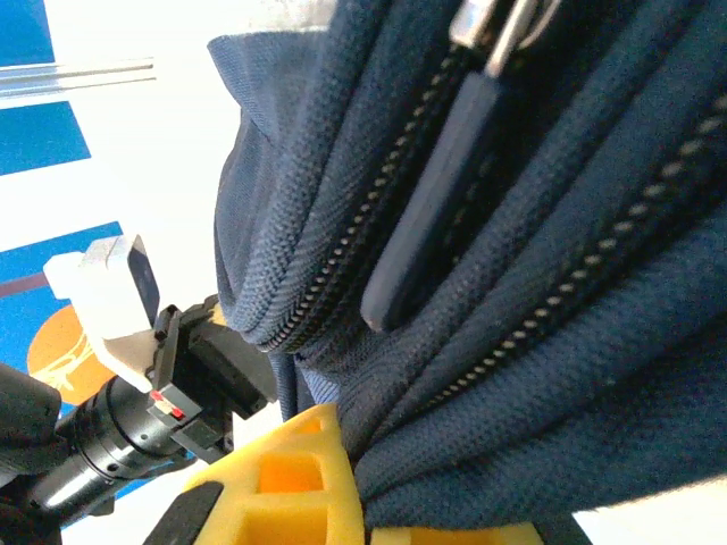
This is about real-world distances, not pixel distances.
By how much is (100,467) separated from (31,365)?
20.80 inches

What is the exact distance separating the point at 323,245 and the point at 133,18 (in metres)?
0.74

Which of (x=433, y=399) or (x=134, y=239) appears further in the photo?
(x=134, y=239)

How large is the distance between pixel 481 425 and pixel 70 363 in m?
0.78

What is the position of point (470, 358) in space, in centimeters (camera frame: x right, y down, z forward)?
(1.4, 1.1, 5.6)

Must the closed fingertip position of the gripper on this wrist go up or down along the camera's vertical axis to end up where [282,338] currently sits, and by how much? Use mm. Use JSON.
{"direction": "up", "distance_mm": 22}

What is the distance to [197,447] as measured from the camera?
230 millimetres

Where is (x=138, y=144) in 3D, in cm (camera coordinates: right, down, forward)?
(-38.3, -21.8, 76.3)

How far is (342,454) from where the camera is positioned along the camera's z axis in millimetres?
71

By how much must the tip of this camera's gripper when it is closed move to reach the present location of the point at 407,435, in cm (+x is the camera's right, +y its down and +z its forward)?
(0.5, -1.1, -3.2)

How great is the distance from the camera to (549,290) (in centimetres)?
5.0

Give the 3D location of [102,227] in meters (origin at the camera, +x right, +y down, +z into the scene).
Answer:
(-0.418, -0.070, 0.719)

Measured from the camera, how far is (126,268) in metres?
0.21

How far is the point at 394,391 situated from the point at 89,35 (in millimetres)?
786

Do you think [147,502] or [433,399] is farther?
[147,502]

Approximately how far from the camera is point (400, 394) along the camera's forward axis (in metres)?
0.06

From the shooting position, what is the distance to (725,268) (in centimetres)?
4.1

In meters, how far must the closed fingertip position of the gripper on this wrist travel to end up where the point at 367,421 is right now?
0.03

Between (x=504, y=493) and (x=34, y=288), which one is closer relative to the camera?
(x=504, y=493)

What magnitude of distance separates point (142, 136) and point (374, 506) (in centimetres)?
84.7

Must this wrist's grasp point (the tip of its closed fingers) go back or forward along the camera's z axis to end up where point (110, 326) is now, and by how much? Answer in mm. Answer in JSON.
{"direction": "forward", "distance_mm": 125}

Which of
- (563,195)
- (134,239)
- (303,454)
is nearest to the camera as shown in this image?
(563,195)

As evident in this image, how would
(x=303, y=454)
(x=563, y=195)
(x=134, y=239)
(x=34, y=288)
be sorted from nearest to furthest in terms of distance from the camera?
(x=563, y=195) < (x=303, y=454) < (x=134, y=239) < (x=34, y=288)

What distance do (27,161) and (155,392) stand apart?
0.66 metres

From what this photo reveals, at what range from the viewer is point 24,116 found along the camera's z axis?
0.69 meters

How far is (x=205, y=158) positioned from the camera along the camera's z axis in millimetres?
681

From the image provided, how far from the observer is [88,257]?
0.693ft
